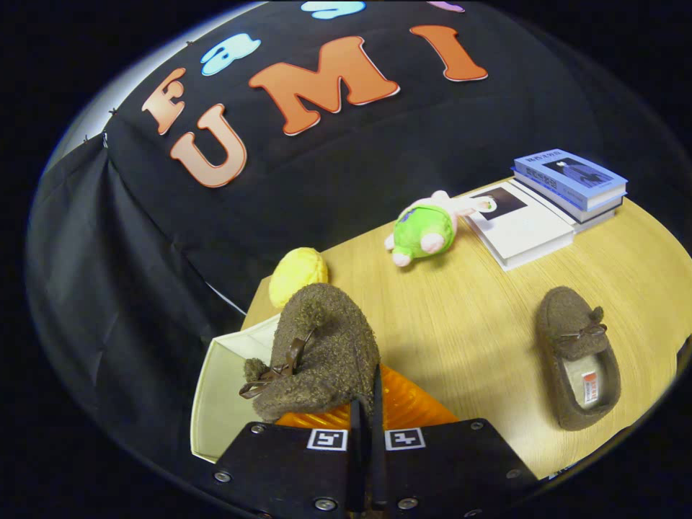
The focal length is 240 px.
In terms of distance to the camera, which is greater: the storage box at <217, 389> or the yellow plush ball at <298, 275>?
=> Of the pair the storage box at <217, 389> and the yellow plush ball at <298, 275>, the one farther out is the yellow plush ball.
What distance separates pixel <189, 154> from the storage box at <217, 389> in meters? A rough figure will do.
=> The distance of pixel <189, 154> from the storage box at <217, 389> is about 0.78 metres.
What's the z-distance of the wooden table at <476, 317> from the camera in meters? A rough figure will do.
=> From the viewpoint of this photo, the wooden table at <476, 317> is 0.30 metres away.
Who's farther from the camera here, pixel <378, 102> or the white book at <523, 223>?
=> Between the white book at <523, 223> and pixel <378, 102>, the one that lies farther from the camera is pixel <378, 102>.
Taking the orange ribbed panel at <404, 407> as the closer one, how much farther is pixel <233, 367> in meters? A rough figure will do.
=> The difference in camera distance, pixel <233, 367> minus the orange ribbed panel at <404, 407>, is 0.22 metres.
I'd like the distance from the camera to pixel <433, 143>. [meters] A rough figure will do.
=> The camera is separated from pixel <433, 143> by 0.55 metres.
